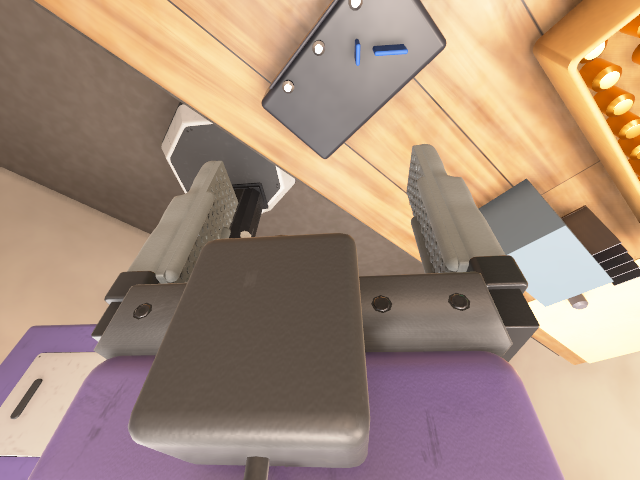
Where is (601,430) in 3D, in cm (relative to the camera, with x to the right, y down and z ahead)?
(151.4, 102.5, 155.8)

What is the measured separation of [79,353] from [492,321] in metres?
0.660

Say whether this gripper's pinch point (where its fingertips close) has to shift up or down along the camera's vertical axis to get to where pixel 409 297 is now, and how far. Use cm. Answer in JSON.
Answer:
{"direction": "down", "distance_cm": 4.8}

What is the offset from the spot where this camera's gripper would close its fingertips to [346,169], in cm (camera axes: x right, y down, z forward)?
(5.1, -9.7, 38.3)

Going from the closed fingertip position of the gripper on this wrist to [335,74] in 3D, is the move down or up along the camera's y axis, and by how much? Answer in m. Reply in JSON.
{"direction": "up", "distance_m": 0.180}

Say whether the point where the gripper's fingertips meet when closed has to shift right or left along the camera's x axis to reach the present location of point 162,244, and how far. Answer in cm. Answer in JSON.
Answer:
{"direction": "left", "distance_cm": 5.6}

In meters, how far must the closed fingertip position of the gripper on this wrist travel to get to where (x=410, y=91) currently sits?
0.368

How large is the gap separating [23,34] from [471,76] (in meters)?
1.498

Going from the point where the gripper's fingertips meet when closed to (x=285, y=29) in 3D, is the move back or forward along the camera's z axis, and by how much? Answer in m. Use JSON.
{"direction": "forward", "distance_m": 0.233}

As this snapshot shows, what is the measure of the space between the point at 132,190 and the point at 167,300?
1.737 metres

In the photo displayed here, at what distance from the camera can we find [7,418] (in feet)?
1.445

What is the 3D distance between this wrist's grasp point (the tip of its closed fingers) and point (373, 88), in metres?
0.294

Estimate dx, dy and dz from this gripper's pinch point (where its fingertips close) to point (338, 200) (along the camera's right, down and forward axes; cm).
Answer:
(3.9, -4.6, 43.5)

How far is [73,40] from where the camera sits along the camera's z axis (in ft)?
3.411

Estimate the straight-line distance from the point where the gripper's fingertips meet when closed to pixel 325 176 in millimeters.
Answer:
405

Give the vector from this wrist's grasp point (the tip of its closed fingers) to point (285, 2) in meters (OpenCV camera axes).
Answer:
(-0.042, -0.267, 0.213)

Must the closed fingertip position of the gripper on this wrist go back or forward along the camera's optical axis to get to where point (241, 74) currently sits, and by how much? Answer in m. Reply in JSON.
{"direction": "forward", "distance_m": 0.274}

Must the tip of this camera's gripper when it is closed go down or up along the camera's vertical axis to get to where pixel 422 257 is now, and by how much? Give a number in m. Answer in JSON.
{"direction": "down", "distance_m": 0.041}

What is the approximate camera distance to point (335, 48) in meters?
0.354

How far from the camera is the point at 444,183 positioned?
0.375 ft
